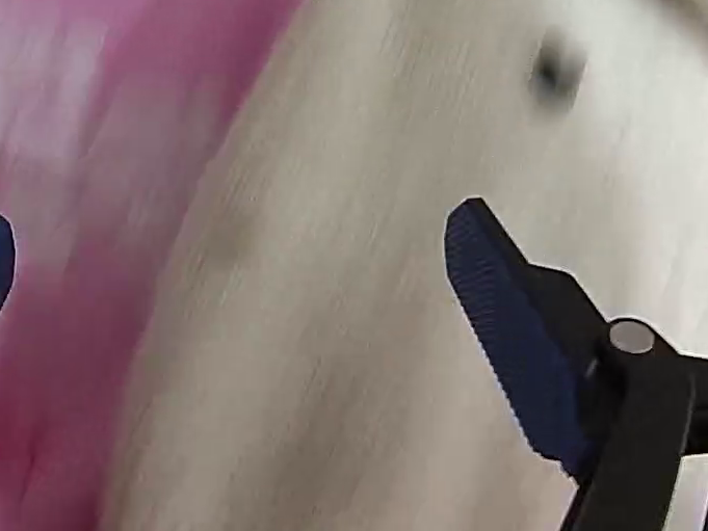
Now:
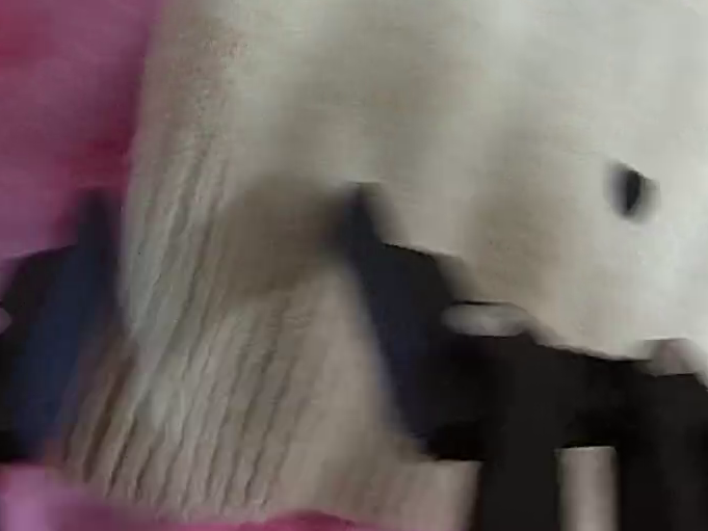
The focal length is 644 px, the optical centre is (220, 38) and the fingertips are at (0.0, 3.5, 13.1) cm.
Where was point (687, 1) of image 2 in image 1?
[679, 216]
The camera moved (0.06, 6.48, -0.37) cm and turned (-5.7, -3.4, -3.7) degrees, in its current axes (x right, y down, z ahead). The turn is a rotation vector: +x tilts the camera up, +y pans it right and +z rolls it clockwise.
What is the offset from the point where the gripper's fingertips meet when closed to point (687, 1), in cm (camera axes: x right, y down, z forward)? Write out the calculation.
In image 1: (679, 216)
Lens distortion: too large to triangulate
Depth: about 18.0 cm
Right of the camera: about 16.2 cm
Down from the camera: about -1.3 cm
Offset = (right, down, depth) - fingertips = (16.2, -1.3, 18.0) - (0.0, 3.5, 13.1) = (16.2, -4.8, 4.9) cm
Would the fingertips close on that exact spot? no
